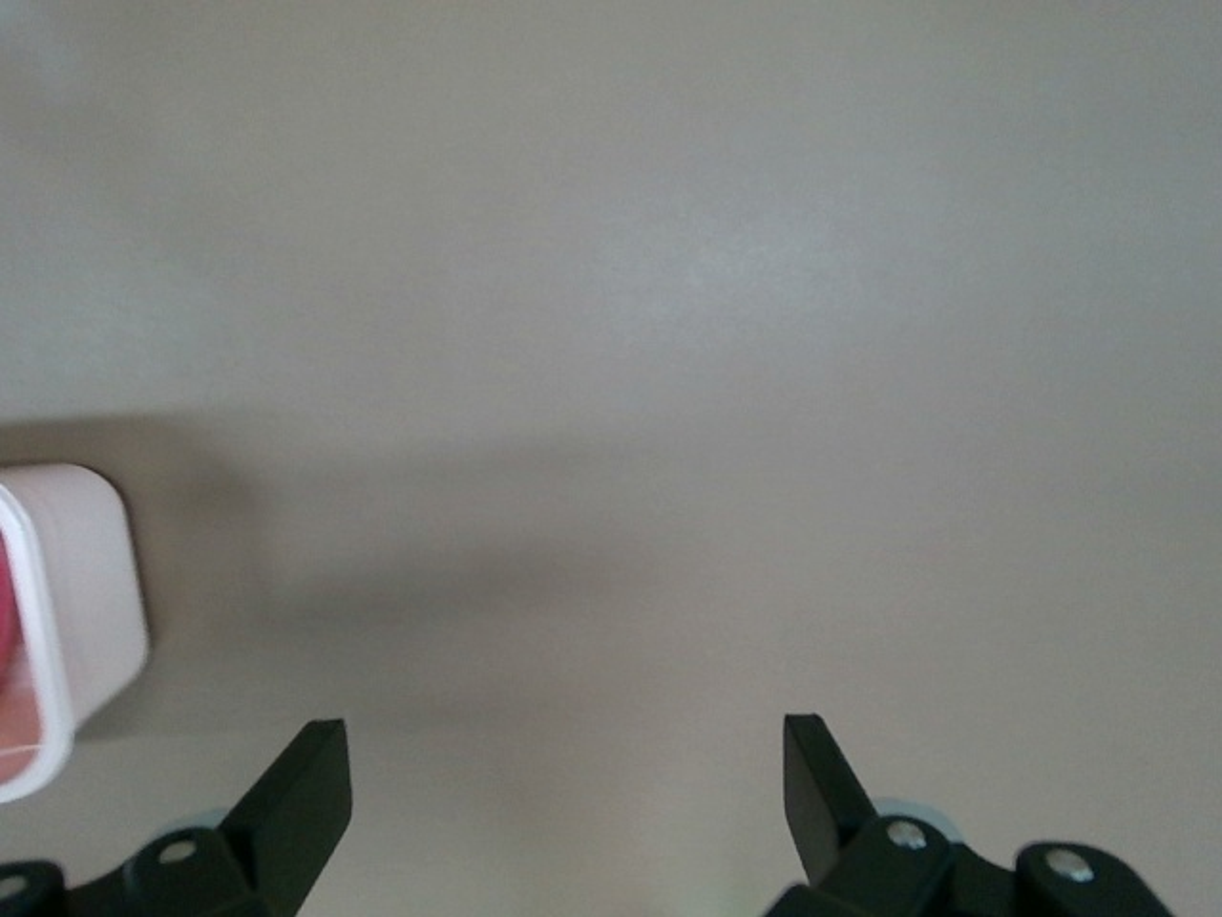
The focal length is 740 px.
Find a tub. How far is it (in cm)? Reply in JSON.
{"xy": [60, 612], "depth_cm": 49.2}
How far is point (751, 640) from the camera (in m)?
0.625
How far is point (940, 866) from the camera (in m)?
0.098
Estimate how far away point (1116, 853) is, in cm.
65.2
